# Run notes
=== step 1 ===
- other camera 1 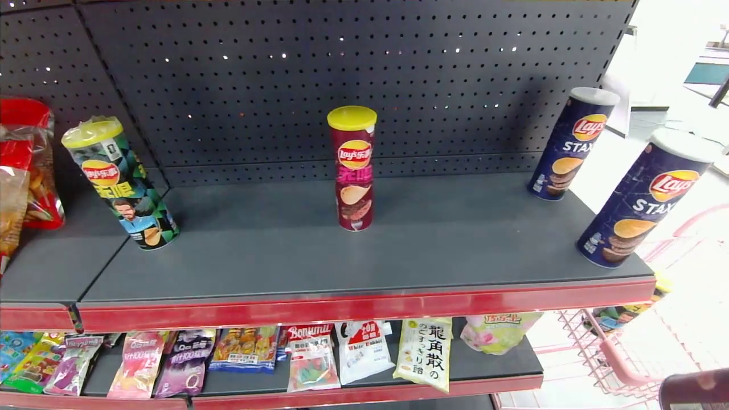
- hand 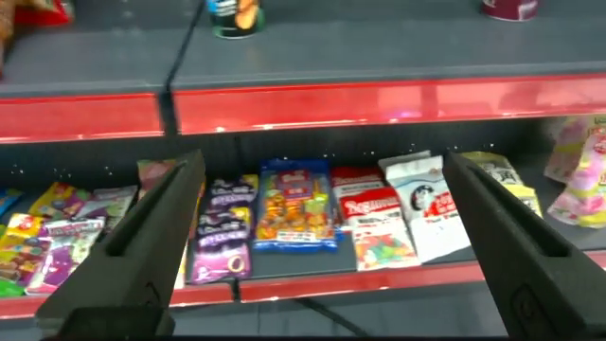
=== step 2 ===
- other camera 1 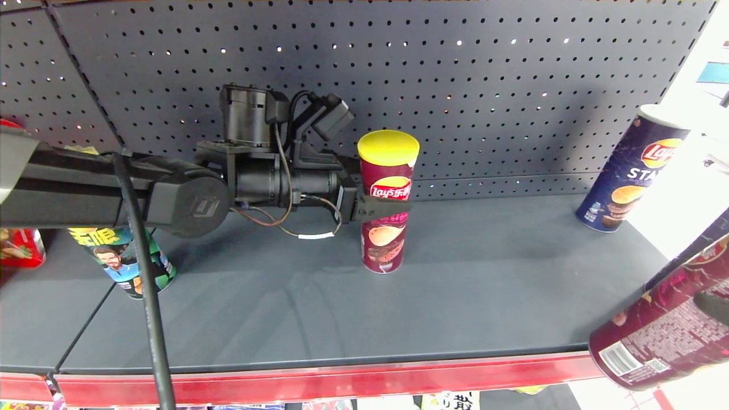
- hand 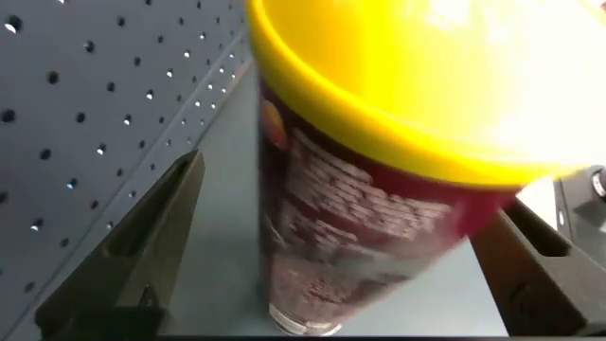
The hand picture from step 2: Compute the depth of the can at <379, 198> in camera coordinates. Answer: 5.7 cm.
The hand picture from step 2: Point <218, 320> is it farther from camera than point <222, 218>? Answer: No
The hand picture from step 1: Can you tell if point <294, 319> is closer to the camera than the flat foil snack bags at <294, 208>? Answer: No
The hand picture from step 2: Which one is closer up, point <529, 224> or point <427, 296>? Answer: Point <529, 224> is the nearer one.
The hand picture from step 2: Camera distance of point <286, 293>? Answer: That's 12.7 cm.
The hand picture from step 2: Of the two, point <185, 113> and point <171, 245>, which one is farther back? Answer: That would be point <185, 113>.
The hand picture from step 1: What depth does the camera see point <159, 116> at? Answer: Approximately 29.0 cm.
